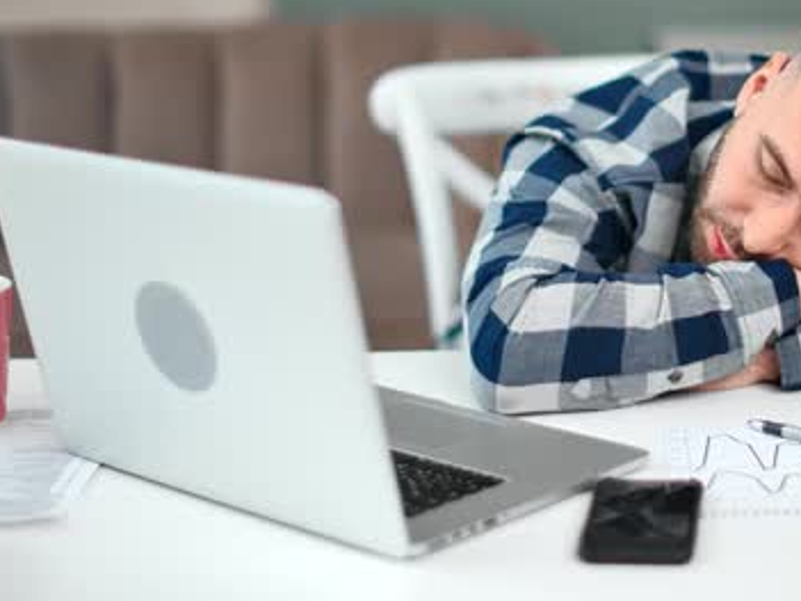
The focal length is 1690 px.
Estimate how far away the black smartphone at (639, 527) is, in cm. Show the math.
Edge pixels: (584, 522), (698, 521)
Physical span across the view: about 7.4 cm
Apparent span = sqrt((698 - 584)^2 + (522 - 521)^2) = 114 px
Depth = focal length * physical span / apparent span = 1690 * 7.4 / 114 = 109.7 cm
